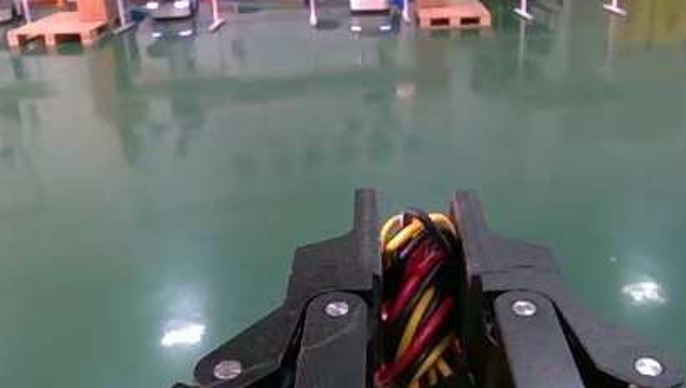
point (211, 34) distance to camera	7.369 metres
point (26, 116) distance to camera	4.789 metres
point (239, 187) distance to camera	3.572 metres
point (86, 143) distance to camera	4.263 metres
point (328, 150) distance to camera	4.038 metres
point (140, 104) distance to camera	5.016 metres
